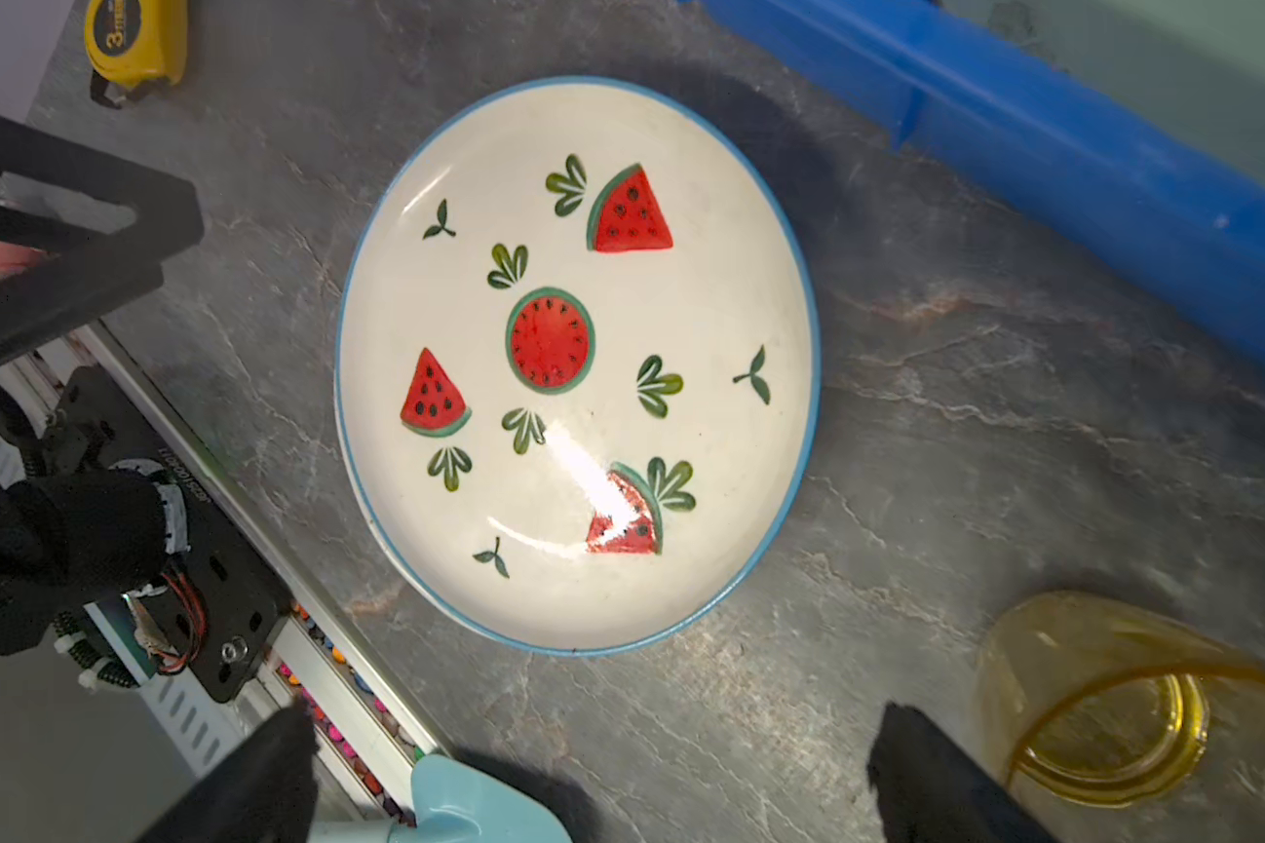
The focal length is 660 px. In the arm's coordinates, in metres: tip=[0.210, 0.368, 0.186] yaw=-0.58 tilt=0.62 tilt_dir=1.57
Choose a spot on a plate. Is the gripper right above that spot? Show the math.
Plate: pixel (580, 325)
Where the gripper would land: (738, 539)
Gap right in the image ≈ -0.065 m
Gap up in the image ≈ 0.074 m
Image right, in the arm's axes = (cos(yaw), sin(yaw)) = (cos(-0.58), sin(-0.58)) = (0.836, -0.548)
Image up, in the arm's axes = (-sin(yaw), cos(yaw)) = (0.548, 0.836)
Move = gap right * image right + gap up * image up = -0.065 * (0.836, -0.548) + 0.074 * (0.548, 0.836) = (-0.014, 0.097) m
New position = tip + move = (0.210, 0.368) + (-0.014, 0.097) = (0.196, 0.465) m
Length of the move = sqrt((-0.014)^2 + 0.097^2) = 0.098 m
Lined up (within 0.02 m)? 0.098 >= 0.02, so no
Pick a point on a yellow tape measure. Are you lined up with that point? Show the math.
Yellow tape measure: pixel (138, 4)
Where the gripper would land: (738, 539)
Gap right in the image ≈ -0.316 m
Gap up in the image ≈ 0.246 m
Image right, in the arm's axes = (cos(yaw), sin(yaw)) = (cos(-0.58), sin(-0.58)) = (0.836, -0.548)
Image up, in the arm's axes = (-sin(yaw), cos(yaw)) = (0.548, 0.836)
Move = gap right * image right + gap up * image up = -0.316 * (0.836, -0.548) + 0.246 * (0.548, 0.836) = (-0.129, 0.379) m
New position = tip + move = (0.210, 0.368) + (-0.129, 0.379) = (0.081, 0.747) m
Length of the move = sqrt((-0.129)^2 + 0.379^2) = 0.400 m
Lined up (within 0.02 m)? 0.400 >= 0.02, so no
